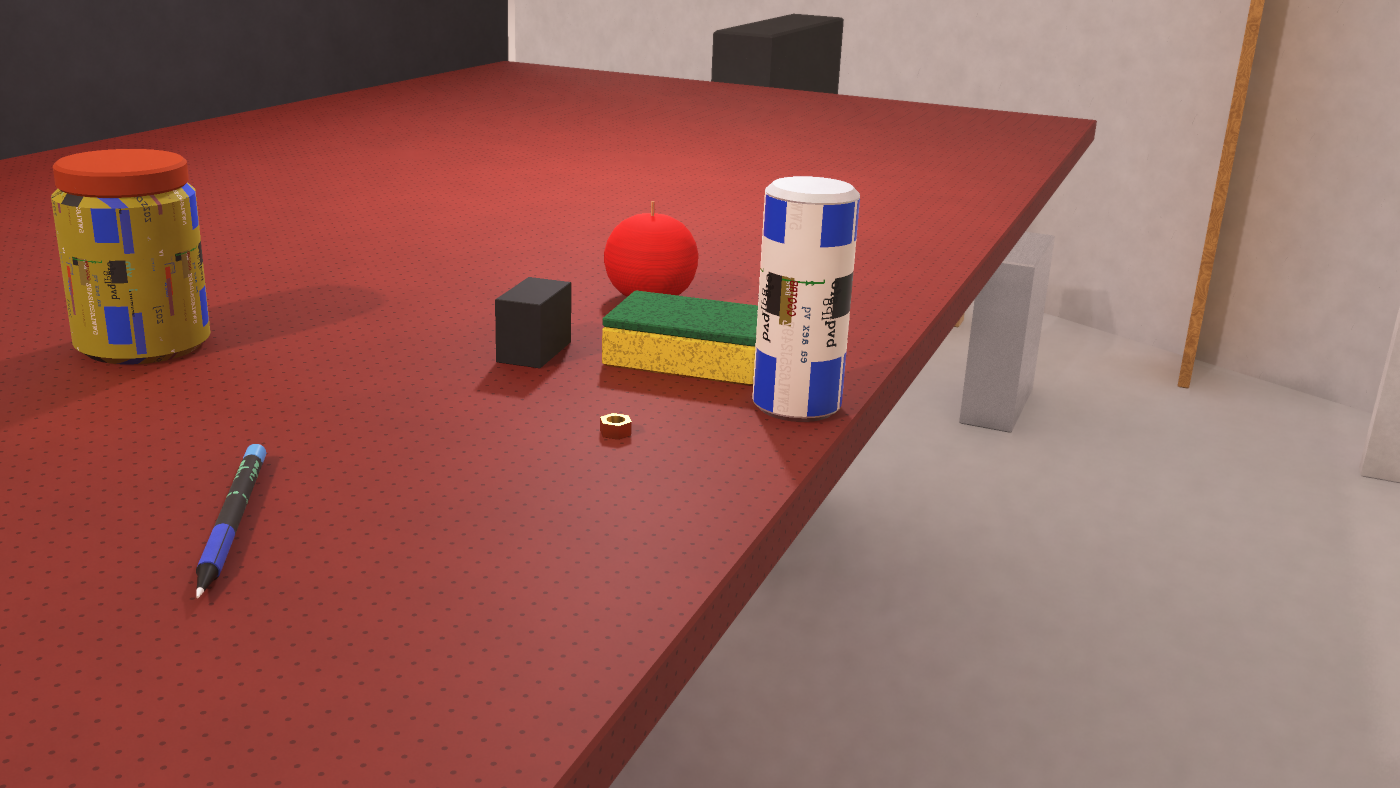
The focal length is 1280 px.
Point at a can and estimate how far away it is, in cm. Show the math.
Location: (804, 297)
Edge pixels: (798, 421), (813, 177)
Span in the image = sqrt((813 - 798)^2 + (421 - 177)^2) = 244 px
Physical span: about 13.9 cm
Depth = focal length * physical span / span in the image = 1280 * 13.9 / 244 = 72.9 cm
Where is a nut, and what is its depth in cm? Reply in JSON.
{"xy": [615, 426], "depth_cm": 70.7}
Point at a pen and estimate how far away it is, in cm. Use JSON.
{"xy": [229, 518], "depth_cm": 58.5}
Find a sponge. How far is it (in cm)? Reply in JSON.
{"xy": [682, 337], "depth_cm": 79.5}
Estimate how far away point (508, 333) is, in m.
0.805
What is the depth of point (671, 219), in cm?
92.7
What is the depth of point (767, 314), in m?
0.728
